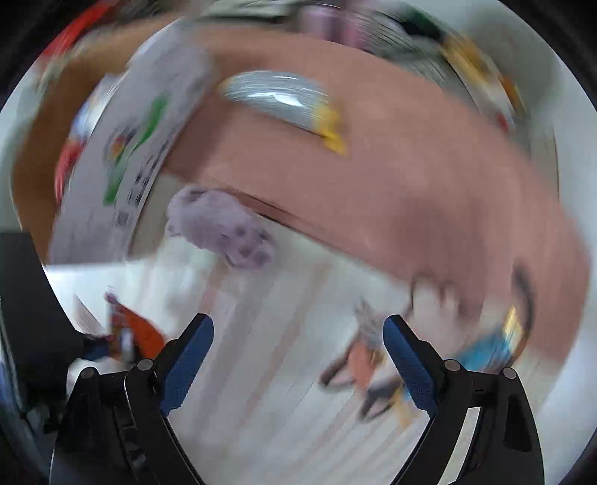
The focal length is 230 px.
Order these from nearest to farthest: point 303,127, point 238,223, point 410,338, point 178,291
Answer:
1. point 410,338
2. point 238,223
3. point 303,127
4. point 178,291

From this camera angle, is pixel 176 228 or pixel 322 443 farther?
pixel 322 443

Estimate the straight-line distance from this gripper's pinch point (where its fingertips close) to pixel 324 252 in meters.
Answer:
0.076

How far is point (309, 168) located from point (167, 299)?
0.187 meters

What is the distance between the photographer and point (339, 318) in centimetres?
19.1

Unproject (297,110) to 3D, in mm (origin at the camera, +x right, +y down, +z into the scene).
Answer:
(1, -118, 164)

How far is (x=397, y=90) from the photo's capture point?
0.595ft

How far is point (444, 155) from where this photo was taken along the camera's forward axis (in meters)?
0.179

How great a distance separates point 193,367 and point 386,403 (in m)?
0.203

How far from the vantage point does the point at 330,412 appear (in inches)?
7.57

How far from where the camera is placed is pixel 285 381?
0.195 metres

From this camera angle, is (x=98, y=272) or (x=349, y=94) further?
(x=98, y=272)

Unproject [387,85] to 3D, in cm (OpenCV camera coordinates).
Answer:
(9.6, -17.7, 18.2)

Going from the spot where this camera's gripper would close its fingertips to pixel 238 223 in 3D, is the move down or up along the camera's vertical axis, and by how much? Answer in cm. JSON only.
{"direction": "up", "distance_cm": 5.7}

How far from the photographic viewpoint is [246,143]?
195 mm

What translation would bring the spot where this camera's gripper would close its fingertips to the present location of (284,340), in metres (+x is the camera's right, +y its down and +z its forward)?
(-0.012, 0.041, 0.066)

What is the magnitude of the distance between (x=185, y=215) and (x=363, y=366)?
0.202 metres

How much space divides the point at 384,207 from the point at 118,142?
232 millimetres

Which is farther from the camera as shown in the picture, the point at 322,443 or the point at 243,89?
the point at 322,443

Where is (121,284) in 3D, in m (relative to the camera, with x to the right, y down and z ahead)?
(-0.203, 0.036, 0.210)

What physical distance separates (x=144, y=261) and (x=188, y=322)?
8.1cm

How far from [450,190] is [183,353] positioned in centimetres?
24.1

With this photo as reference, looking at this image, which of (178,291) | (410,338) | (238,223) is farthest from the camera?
(178,291)

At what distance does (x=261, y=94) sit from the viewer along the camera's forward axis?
0.542 feet

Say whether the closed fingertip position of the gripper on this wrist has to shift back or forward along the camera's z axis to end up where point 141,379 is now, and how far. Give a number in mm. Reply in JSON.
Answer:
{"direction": "back", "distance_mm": 72}

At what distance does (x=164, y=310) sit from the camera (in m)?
0.205

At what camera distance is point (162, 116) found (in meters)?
0.157
